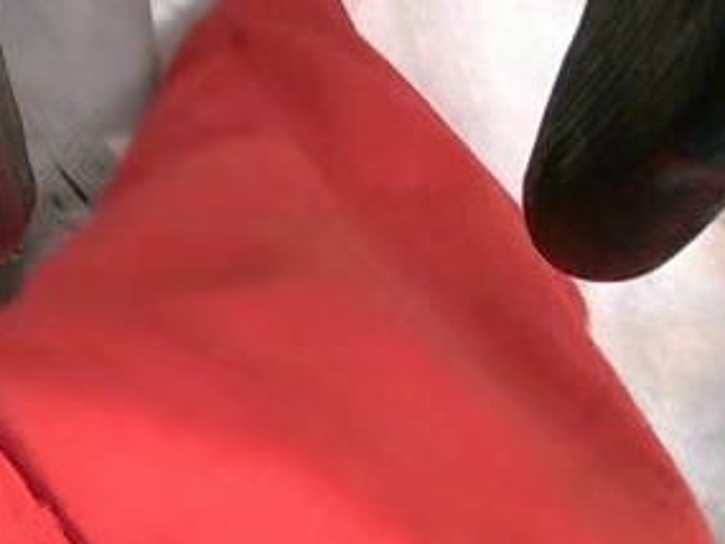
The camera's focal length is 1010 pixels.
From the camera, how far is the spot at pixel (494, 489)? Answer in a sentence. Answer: The distance from the camera to the spot at pixel (494, 489) is 20.4 cm.
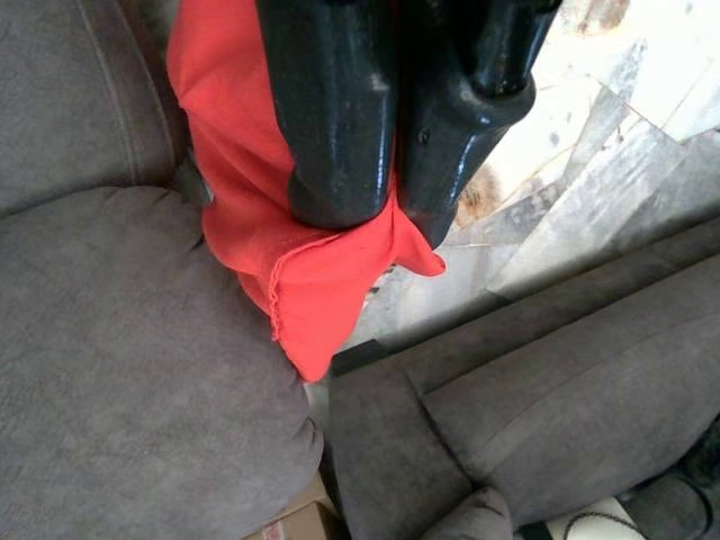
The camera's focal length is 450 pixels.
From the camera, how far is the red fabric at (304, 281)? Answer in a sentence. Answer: The distance from the camera to the red fabric at (304, 281) is 8.6 cm.
